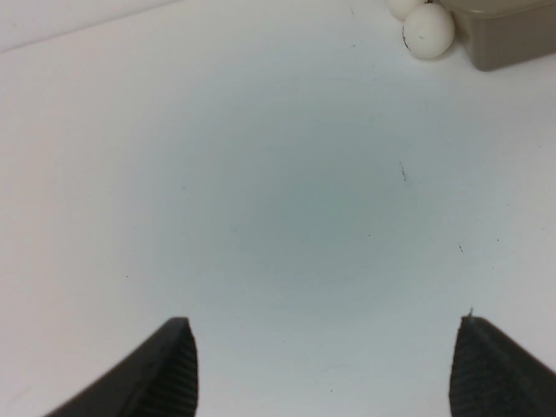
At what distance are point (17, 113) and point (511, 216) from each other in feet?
1.374

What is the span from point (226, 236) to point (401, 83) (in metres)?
0.182

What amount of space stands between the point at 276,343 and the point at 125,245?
0.138 metres

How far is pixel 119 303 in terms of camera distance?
38.8 cm

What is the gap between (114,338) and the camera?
0.375m

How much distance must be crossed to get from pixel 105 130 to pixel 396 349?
299 millimetres

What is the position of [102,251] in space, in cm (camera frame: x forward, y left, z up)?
(41.3, 12.7, -3.1)

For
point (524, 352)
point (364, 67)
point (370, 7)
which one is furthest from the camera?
point (370, 7)

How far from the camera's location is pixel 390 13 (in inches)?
18.79

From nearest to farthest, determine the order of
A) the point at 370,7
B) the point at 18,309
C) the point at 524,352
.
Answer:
the point at 524,352
the point at 18,309
the point at 370,7

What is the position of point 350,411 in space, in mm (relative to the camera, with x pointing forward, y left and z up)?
(318, -42, -117)

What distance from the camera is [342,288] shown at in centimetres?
35.8

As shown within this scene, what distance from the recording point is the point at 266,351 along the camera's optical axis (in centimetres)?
34.7

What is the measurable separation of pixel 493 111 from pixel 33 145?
0.372 meters

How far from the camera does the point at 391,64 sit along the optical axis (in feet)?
1.470

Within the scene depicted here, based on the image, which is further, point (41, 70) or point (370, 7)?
point (41, 70)

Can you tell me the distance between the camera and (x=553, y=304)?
1.061ft

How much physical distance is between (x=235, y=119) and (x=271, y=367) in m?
0.204

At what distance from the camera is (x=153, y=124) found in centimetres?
46.8

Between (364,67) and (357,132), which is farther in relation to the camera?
(364,67)

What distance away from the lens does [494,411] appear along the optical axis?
0.303ft

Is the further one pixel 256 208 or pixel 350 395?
pixel 256 208

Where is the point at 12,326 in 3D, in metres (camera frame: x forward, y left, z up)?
(0.396, 0.182, -0.082)
